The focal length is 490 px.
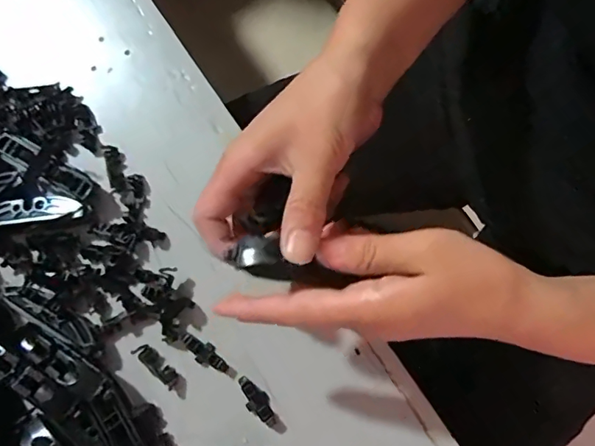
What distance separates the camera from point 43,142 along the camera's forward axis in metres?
0.350

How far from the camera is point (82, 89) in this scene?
37.0cm

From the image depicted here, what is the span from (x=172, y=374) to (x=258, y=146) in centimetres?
16.4

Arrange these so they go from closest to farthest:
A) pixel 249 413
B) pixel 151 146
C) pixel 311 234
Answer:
pixel 311 234 < pixel 249 413 < pixel 151 146

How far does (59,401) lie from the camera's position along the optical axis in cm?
29.7

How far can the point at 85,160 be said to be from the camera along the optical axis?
35.9cm

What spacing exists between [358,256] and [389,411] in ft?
0.431

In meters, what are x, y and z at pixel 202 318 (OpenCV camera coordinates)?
(-0.062, 0.063, 0.329)

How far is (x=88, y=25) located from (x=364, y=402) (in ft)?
1.121

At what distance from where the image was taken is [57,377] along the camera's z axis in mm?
299

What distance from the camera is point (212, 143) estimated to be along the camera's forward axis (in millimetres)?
351

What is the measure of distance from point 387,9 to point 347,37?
2.8cm

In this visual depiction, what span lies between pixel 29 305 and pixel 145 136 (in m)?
0.135

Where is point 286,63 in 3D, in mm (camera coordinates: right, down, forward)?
(-21, -326, 1020)

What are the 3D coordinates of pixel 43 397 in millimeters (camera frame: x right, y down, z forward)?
(-148, 102, 296)

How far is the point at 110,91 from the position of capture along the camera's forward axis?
0.371 m

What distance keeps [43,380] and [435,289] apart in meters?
0.235

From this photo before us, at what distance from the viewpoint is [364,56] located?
0.825 ft

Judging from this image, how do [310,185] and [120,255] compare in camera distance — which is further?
[120,255]

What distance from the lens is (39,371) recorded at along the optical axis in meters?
0.301

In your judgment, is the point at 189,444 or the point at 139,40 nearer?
the point at 189,444

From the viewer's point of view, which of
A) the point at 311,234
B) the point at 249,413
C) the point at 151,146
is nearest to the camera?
the point at 311,234

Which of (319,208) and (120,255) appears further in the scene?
(120,255)
